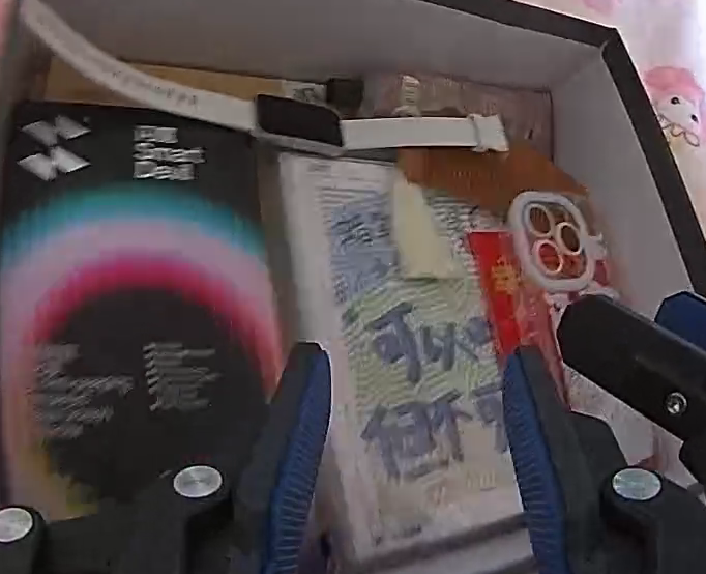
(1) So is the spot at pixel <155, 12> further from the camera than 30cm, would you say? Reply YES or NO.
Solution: NO
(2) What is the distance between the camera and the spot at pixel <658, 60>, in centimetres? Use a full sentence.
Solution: In this image, the depth of the spot at pixel <658, 60> is roughly 44.9cm.
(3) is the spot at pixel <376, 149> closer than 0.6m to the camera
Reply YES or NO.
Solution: YES
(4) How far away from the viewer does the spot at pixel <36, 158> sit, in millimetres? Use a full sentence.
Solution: The range from the camera to the spot at pixel <36, 158> is 210mm.
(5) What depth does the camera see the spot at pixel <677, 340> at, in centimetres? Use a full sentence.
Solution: Seen from the camera, the spot at pixel <677, 340> lies at a depth of 12.2cm.
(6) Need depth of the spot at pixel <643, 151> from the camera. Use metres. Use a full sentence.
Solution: In this image, the depth of the spot at pixel <643, 151> is roughly 0.298m.
